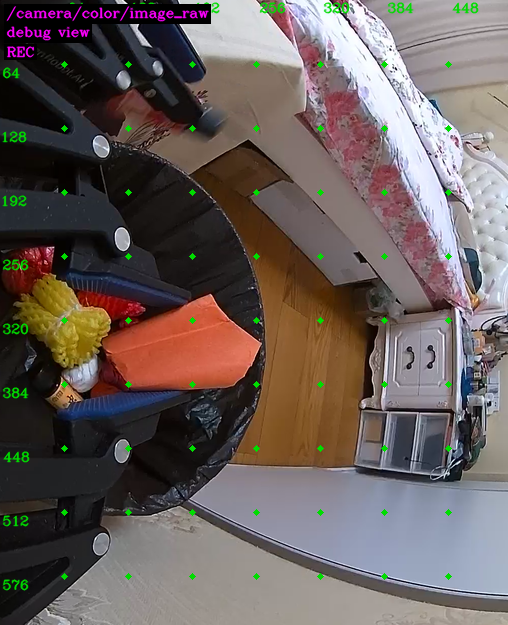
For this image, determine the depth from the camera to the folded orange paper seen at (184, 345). About 114 millimetres
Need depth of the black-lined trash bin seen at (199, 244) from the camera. About 279 millimetres
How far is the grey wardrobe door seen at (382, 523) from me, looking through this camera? About 393 millimetres
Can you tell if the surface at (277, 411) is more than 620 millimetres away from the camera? Yes
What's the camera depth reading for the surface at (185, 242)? About 276 millimetres
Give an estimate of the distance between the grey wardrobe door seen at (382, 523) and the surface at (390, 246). About 1028 millimetres
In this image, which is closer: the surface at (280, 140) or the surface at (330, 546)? The surface at (330, 546)
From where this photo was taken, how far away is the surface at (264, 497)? About 516 millimetres
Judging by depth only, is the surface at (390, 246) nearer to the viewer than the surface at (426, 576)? No
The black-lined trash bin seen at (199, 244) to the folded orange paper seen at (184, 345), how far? About 183 millimetres
